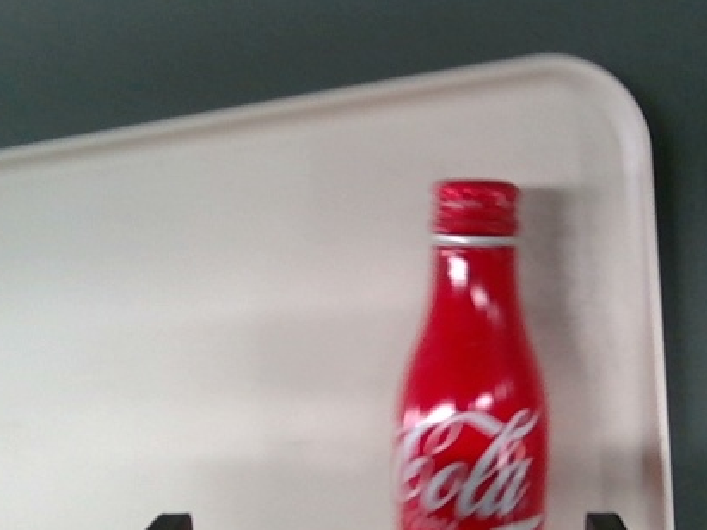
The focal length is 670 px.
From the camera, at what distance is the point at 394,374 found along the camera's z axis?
27.1 centimetres

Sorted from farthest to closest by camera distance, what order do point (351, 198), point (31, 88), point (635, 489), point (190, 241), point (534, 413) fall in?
point (31, 88), point (190, 241), point (351, 198), point (635, 489), point (534, 413)

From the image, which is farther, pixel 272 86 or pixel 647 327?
pixel 272 86

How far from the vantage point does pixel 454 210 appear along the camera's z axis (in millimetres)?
218

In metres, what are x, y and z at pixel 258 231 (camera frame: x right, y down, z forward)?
(-0.040, -0.014, 0.294)

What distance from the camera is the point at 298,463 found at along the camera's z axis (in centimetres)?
29.0

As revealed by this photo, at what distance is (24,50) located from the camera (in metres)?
0.339

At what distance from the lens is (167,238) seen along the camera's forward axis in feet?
1.021

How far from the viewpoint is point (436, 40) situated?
262 mm

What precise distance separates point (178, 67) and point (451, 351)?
18.4 centimetres

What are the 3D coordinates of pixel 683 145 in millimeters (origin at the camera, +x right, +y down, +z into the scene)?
(119, -43, 229)

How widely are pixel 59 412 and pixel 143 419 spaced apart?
0.050 meters

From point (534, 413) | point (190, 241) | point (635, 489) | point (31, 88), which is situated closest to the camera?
point (534, 413)

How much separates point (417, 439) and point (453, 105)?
0.128m

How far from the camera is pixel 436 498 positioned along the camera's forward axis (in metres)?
0.213

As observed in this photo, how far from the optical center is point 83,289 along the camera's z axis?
33.1 centimetres

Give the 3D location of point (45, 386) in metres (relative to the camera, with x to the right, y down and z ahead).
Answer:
(-0.152, 0.061, 0.343)

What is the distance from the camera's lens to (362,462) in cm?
27.8

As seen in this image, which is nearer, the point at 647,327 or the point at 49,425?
the point at 647,327

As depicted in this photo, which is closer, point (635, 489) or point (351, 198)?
point (635, 489)

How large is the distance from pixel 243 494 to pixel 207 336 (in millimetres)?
73

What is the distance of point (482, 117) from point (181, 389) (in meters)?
0.181

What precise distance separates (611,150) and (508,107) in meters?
0.042
